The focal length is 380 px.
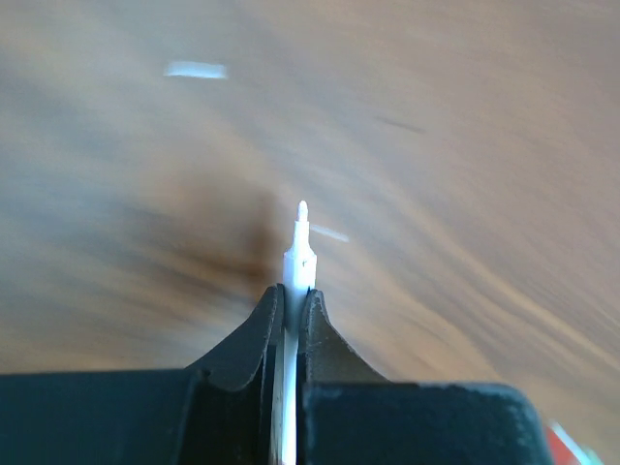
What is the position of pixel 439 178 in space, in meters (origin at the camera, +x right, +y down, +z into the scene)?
(0.060, -0.028, 0.183)

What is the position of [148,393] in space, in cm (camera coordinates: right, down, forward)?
(-1.5, 1.5, 3.4)

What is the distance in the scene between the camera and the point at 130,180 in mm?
144

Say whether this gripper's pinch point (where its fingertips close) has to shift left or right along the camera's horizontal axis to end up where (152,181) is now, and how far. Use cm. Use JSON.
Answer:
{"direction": "left", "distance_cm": 5.6}

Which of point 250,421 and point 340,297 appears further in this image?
point 340,297

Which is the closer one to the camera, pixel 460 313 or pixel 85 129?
pixel 85 129

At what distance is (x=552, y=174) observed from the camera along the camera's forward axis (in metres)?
0.20

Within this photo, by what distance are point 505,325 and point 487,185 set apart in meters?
0.09

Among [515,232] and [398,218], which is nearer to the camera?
[398,218]

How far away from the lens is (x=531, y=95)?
0.614 feet

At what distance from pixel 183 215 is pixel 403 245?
103mm

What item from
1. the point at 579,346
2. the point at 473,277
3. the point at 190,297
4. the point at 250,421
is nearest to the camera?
the point at 250,421

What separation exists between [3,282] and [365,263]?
0.15 m

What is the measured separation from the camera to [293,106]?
0.15 meters

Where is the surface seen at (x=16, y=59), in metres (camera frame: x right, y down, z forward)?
(-0.101, -0.059, 0.126)

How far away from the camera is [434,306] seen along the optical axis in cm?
19.9

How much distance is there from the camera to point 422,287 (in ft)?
0.64

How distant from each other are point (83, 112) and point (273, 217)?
3.16 inches

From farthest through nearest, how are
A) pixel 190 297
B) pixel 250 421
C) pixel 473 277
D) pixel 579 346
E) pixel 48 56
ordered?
pixel 579 346 > pixel 473 277 > pixel 190 297 > pixel 48 56 > pixel 250 421

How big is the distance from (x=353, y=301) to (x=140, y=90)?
0.419 ft

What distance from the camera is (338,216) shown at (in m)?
0.17

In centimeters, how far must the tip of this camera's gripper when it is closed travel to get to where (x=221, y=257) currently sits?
3.8

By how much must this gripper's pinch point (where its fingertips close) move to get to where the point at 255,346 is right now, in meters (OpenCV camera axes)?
(-0.006, 0.002, -0.060)

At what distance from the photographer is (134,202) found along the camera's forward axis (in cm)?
14.6

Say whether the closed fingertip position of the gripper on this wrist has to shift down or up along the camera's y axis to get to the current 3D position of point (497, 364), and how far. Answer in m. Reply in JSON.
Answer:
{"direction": "down", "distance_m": 0.052}

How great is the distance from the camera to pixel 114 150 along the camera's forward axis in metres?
0.14

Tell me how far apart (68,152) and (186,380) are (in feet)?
0.43
